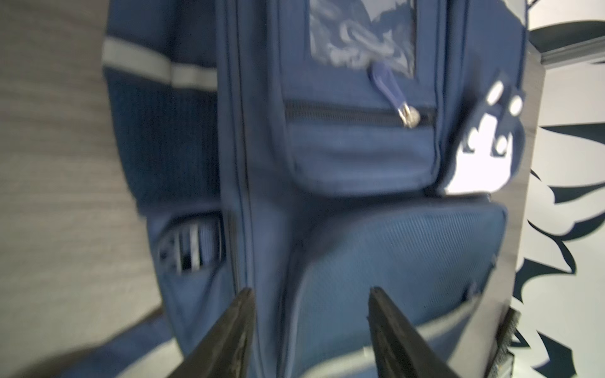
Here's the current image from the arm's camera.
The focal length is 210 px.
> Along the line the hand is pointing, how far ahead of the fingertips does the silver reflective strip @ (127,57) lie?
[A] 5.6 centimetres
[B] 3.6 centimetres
A
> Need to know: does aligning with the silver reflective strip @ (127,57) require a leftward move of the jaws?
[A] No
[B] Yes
B
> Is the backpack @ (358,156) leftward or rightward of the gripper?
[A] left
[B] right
B
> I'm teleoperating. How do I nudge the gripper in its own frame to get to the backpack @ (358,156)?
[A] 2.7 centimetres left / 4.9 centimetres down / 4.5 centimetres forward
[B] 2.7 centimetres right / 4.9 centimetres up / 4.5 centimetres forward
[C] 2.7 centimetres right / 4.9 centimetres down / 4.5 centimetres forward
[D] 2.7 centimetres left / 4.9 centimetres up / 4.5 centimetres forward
B
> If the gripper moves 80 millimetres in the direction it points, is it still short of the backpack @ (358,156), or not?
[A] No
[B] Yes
A
